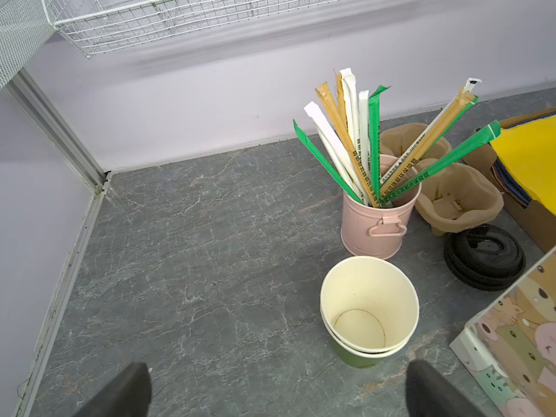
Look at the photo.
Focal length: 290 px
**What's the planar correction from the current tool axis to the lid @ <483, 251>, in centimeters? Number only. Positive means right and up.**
[28.1, -11.9]

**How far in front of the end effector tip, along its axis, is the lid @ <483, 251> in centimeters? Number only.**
25.4

